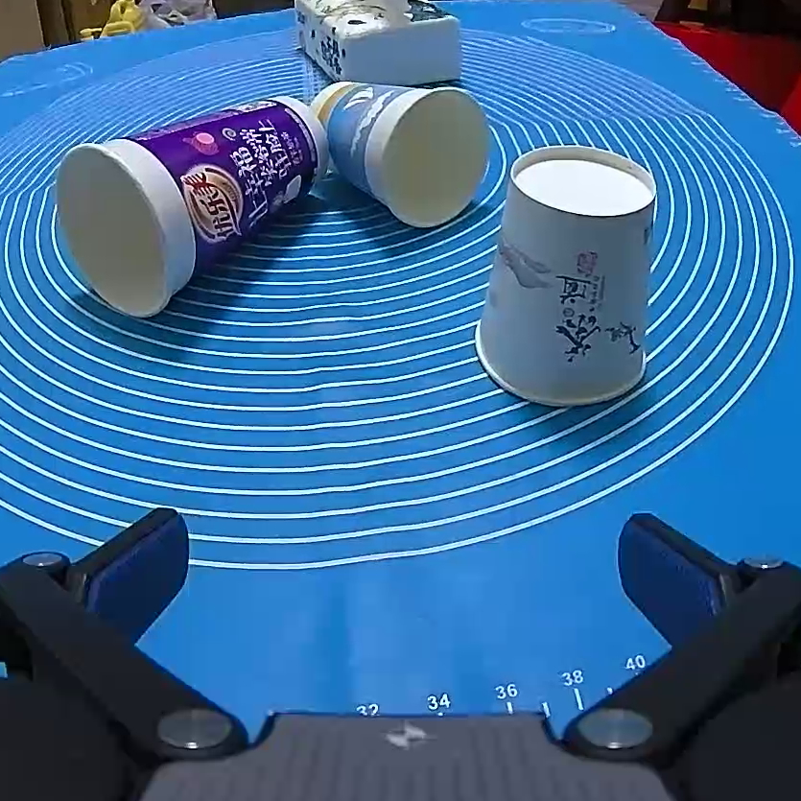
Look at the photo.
> Before I pick it up, is the white cup at (563,317) wider than 100 millimetres?
No
> how far away is the tissue box at (350,39) from the camera in this shot
457 millimetres, roughly.
> how long is the white cup at (563,317) actually, not in the image
I'd say 96 millimetres.
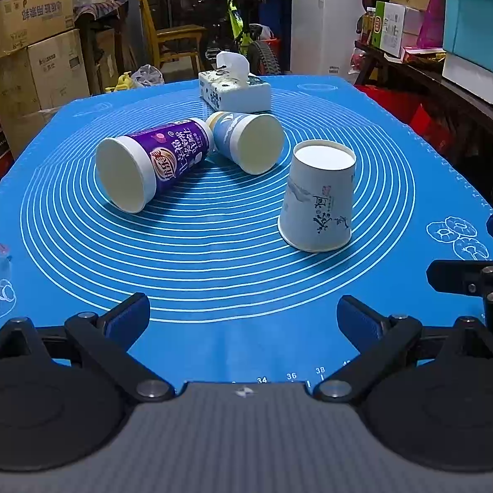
> how far away is the tissue box at (222,92) from the camera in this shot
459 millimetres, roughly.
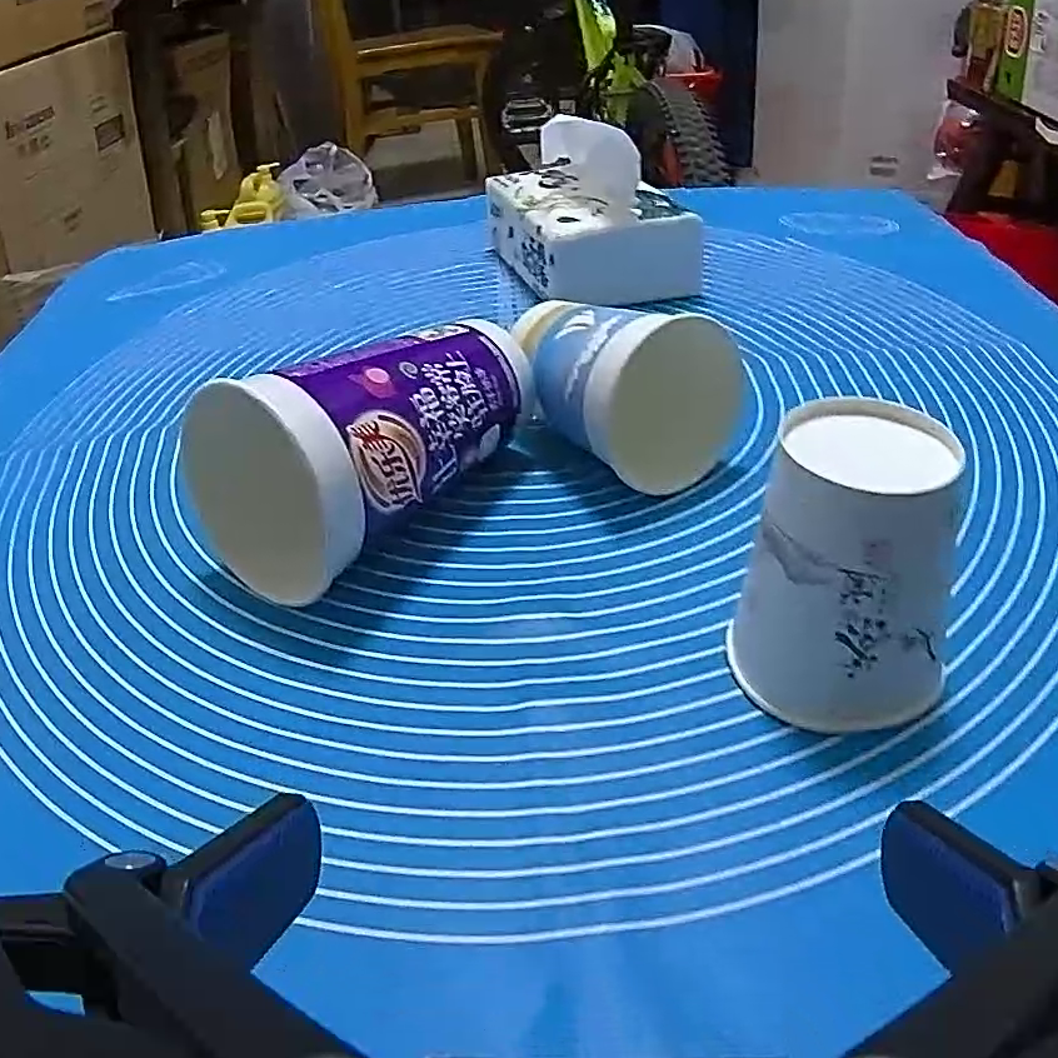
> how far away is the white cup at (838,629) from the camera in this shot
247 millimetres, roughly.
